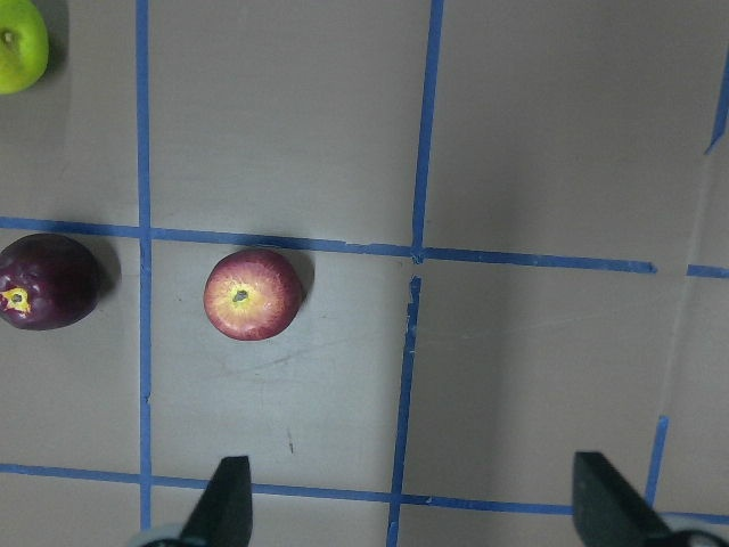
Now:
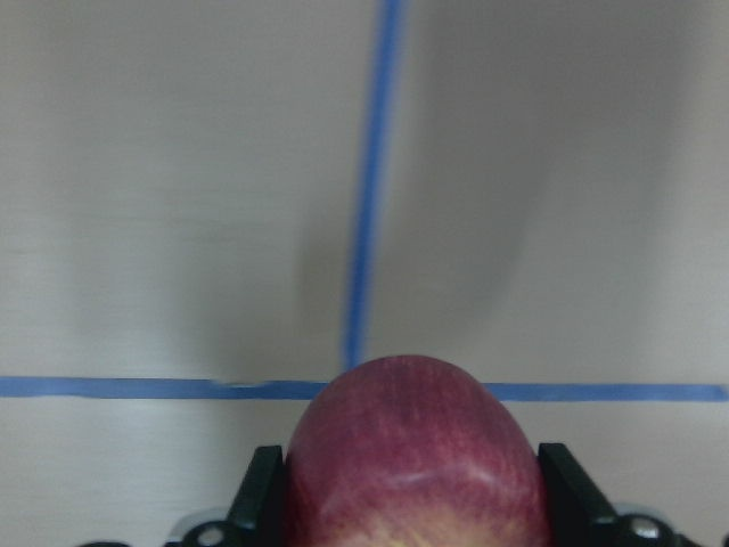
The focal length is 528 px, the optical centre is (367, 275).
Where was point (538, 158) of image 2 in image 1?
[531, 121]
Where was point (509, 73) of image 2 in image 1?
[513, 74]
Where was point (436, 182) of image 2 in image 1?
[472, 135]
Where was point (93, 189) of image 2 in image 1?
[291, 138]
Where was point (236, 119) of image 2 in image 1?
[364, 101]
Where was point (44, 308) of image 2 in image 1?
[262, 201]
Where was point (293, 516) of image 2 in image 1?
moved
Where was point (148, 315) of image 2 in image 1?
[313, 207]
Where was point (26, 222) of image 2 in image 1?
[257, 155]
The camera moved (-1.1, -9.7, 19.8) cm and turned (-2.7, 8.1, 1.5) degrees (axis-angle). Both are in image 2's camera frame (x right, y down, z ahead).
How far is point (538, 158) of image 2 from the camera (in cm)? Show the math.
Match in image 1: (531, 121)
Lens distortion: small
Corrected for the turn = (531, 121) rotated by (2.7, -8.1, -1.5) degrees = (450, 96)
Parallax in x = 450 - 538 = -88 px
Pixels from centre = 450 - 367 = 83 px
Depth = (focal length · move right - pixels from centre · move ahead) / parallax = (528 · (-1.1) - 83 · 19.8) / (-88) = (-580.8 - 1643.4) / (-88) = -2224.2 / (-88) = 25.3 cm
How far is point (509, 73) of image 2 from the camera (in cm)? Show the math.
Match in image 1: (513, 74)
Lens distortion: small
Corrected for the turn = (513, 74) rotated by (2.7, -8.1, -1.5) degrees = (432, 48)
Parallax in x = 432 - 509 = -77 px
Pixels from centre = 432 - 367 = 65 px
Depth = (focal length · move right - pixels from centre · move ahead) / parallax = (528 · (-1.1) - 65 · 19.8) / (-77) = (-580.8 - 1287) / (-77) = -1867.8 / (-77) = 24.3 cm
